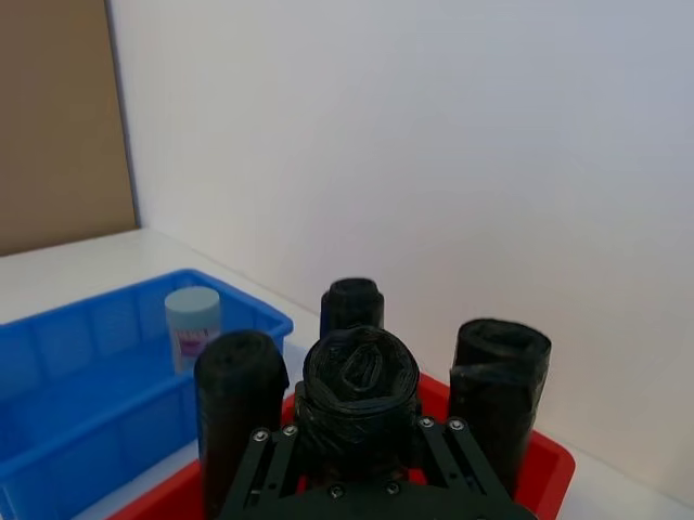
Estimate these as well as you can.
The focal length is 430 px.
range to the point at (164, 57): 24.0 inches
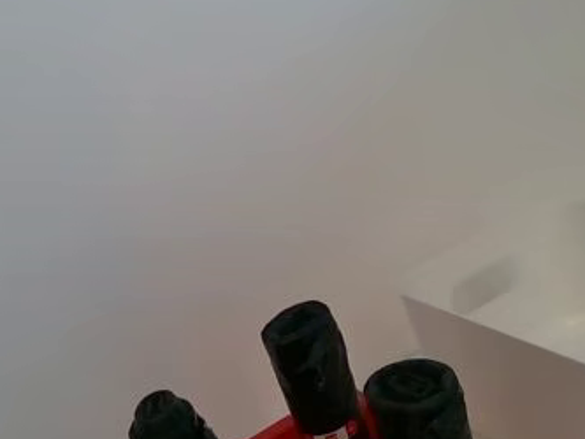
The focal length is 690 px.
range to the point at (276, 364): 15.6 inches
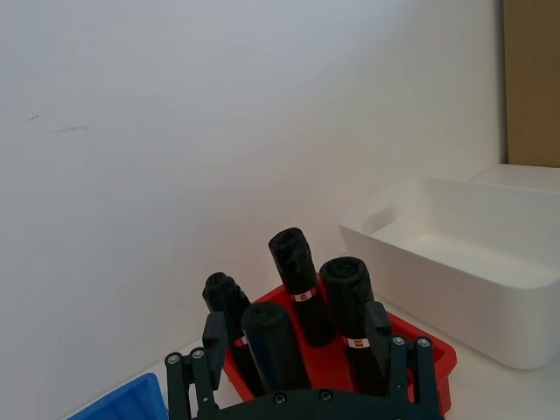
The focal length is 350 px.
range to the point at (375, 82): 24.0 inches
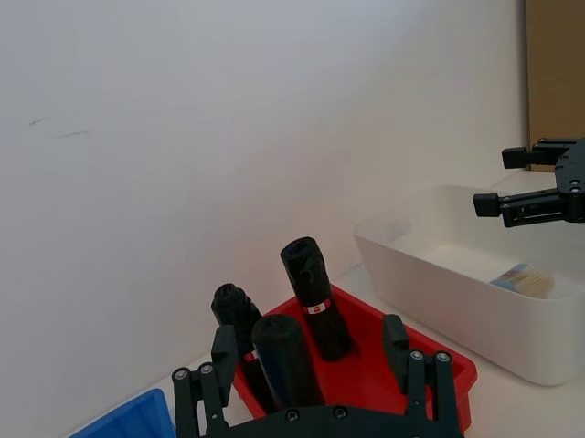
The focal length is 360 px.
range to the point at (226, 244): 20.6 inches
